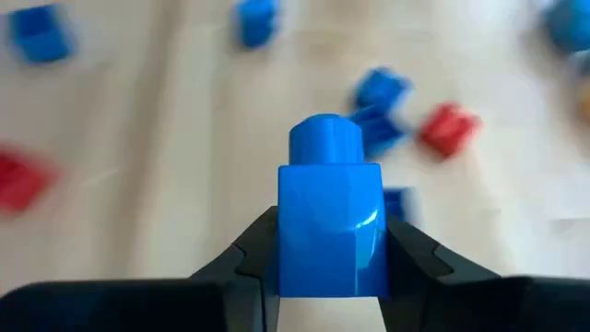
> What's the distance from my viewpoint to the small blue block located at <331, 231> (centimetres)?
About 8.3 cm.
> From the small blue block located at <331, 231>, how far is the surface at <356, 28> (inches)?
~10.0 in
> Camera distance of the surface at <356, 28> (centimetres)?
About 28.3 cm.
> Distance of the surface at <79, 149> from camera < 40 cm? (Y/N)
Y
